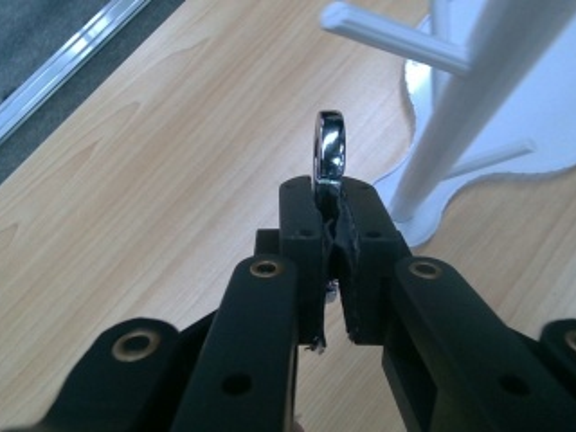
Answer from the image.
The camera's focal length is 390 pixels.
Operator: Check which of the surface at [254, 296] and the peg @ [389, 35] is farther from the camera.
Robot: The peg @ [389, 35].
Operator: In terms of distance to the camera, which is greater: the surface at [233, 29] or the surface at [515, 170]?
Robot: The surface at [233, 29].
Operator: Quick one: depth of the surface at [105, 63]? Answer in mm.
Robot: Approximately 1118mm.
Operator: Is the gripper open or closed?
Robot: The gripper is closed around a shiny metal object.
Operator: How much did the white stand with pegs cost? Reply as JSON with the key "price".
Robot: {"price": "can't tell from the photo"}
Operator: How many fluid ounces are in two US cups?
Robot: 16 fluid ounces
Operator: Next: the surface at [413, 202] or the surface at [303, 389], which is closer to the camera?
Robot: The surface at [413, 202].
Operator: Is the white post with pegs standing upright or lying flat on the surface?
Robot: The white post is standing upright on its base.
